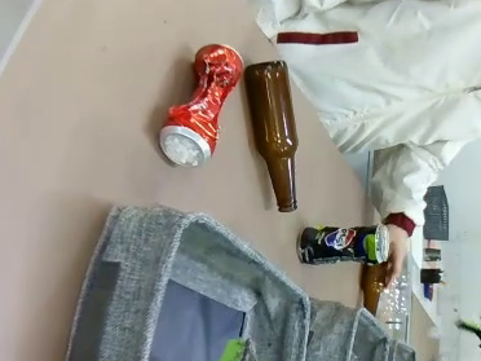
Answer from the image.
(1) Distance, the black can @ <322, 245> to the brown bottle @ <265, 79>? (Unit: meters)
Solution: 0.263 m
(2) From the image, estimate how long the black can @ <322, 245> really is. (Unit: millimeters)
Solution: 136 mm
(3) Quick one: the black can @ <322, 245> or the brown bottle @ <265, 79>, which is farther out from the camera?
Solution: the black can
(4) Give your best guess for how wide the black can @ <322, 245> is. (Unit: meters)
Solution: 0.048 m
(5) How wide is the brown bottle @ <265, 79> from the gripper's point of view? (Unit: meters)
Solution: 0.054 m
